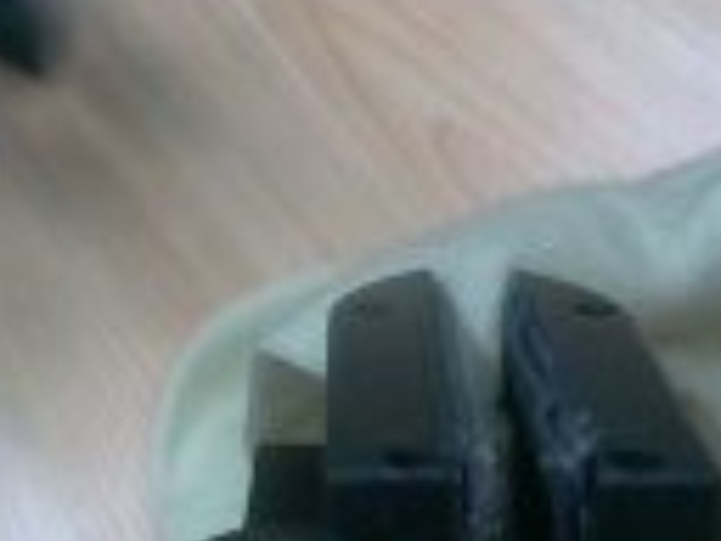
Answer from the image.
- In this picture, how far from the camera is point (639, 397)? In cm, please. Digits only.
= 8.4
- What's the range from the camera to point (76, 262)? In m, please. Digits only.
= 0.249
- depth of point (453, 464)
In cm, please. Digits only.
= 7.7
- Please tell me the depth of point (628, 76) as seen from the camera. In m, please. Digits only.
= 0.243
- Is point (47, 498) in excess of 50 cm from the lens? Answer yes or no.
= no
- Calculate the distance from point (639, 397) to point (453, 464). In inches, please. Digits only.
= 0.6
